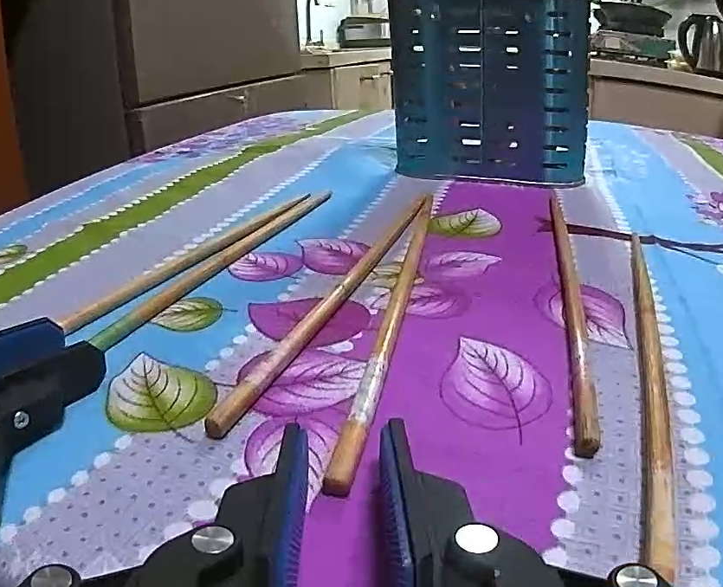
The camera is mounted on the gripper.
The distance between the camera and the point at (109, 443) comes out to 0.137 metres.
Of the point at (199, 22) and the point at (213, 276), nearest the camera position is the point at (213, 276).
The camera is separated from the point at (178, 416) by 0.150 metres.
The 3D distance between the point at (385, 243) and the point at (213, 276) comes to 0.084 metres.
The point at (199, 22) and the point at (292, 18) sit about 0.361 metres from each other.
Comparing how far the point at (385, 243) and the point at (292, 18) are from the camera, the farther is the point at (292, 18).
Looking through the camera, the point at (614, 55) is about 1.768 metres away.
